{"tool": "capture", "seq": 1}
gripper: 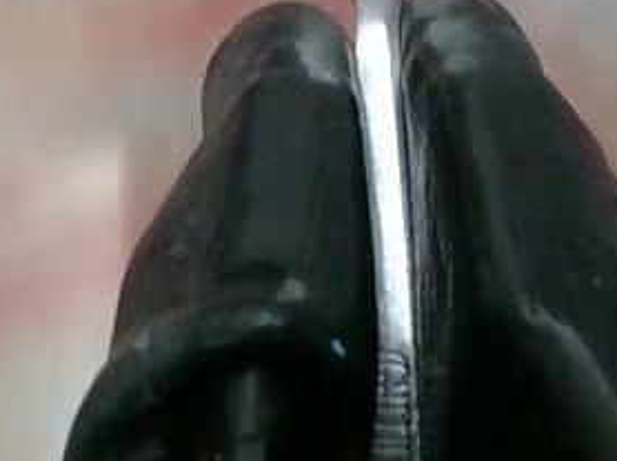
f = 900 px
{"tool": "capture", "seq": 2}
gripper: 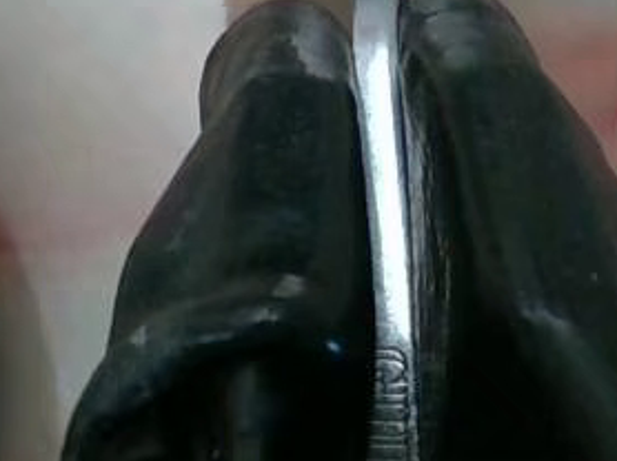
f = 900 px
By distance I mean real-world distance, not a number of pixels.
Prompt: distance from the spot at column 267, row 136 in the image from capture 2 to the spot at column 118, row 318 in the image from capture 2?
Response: 1.7 cm

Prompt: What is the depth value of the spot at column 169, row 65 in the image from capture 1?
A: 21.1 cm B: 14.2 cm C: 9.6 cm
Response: A

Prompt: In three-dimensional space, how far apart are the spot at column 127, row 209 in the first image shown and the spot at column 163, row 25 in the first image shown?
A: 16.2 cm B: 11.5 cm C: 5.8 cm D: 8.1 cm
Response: C

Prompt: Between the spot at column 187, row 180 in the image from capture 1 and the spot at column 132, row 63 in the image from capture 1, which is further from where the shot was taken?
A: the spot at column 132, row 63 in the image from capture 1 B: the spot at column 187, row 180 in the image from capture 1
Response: A

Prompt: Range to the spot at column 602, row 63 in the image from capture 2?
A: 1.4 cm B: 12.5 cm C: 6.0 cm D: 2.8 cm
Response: B

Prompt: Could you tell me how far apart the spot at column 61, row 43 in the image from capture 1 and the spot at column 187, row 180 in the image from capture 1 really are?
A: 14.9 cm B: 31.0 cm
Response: A

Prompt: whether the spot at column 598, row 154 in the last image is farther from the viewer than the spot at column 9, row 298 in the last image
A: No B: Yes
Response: A

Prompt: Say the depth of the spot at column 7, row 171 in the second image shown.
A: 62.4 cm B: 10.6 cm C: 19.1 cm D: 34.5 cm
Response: B

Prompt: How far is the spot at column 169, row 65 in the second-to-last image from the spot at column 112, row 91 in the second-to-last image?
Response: 1.6 cm

